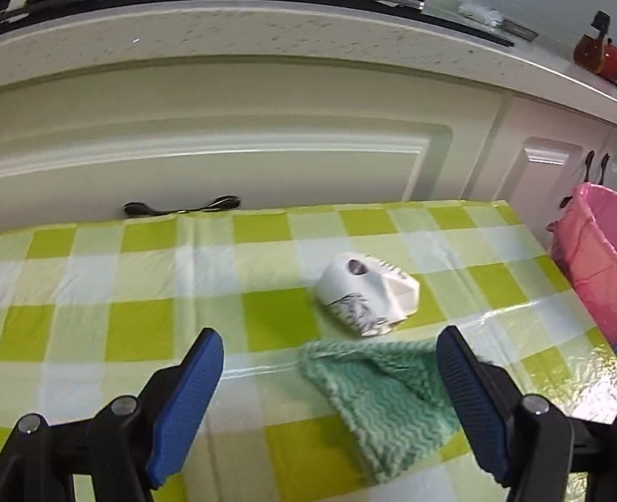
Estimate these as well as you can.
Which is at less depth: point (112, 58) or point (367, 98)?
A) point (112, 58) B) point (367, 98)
A
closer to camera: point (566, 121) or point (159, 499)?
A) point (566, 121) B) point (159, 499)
B
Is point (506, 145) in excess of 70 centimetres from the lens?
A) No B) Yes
A
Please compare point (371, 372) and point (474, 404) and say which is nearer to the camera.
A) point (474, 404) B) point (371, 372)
A
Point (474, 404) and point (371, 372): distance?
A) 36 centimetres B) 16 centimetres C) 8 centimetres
B
